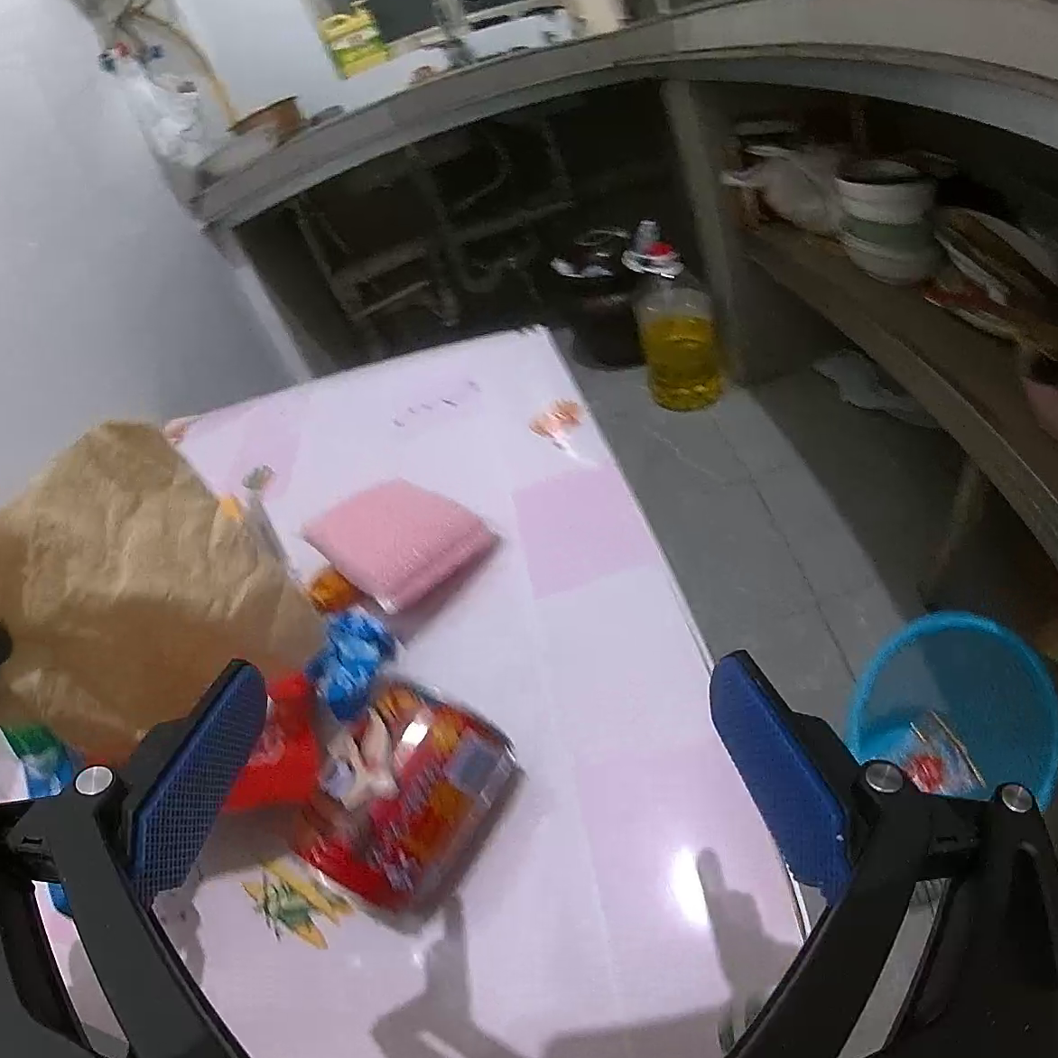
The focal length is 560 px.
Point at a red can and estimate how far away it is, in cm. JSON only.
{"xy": [419, 807], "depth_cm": 18.8}
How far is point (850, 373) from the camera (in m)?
0.968
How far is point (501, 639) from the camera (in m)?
0.299
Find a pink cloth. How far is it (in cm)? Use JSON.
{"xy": [399, 541], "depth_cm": 32.9}
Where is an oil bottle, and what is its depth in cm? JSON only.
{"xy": [681, 338], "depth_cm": 104.5}
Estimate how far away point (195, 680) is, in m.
0.211
